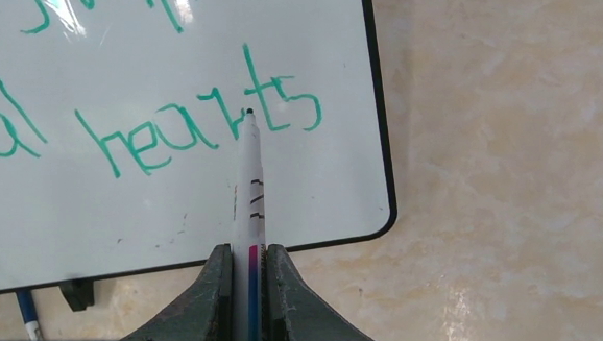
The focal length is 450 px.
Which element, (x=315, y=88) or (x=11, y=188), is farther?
(x=11, y=188)

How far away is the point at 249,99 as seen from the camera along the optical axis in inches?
11.33

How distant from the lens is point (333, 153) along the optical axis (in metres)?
0.307

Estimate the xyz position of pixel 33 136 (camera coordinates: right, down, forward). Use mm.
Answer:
(-188, -24, 303)

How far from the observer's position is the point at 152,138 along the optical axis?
304 millimetres

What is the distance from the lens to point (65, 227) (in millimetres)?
348

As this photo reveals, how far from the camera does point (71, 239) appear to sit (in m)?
0.354

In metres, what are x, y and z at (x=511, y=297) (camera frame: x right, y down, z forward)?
(0.161, 0.099, 0.355)

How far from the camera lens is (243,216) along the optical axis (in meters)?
0.140

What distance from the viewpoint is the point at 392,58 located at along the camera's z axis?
0.410 meters

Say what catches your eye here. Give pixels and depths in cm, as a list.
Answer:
- white marker [250,188]: 14.8 cm

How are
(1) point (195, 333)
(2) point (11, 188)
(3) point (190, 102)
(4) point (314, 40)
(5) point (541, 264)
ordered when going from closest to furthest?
1. (1) point (195, 333)
2. (4) point (314, 40)
3. (3) point (190, 102)
4. (2) point (11, 188)
5. (5) point (541, 264)

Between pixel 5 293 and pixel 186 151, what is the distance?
0.802 feet

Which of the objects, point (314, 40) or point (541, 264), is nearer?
point (314, 40)

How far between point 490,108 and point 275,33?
214 mm

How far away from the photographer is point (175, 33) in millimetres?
266

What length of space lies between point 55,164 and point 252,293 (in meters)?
0.263

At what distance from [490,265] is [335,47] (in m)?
0.216
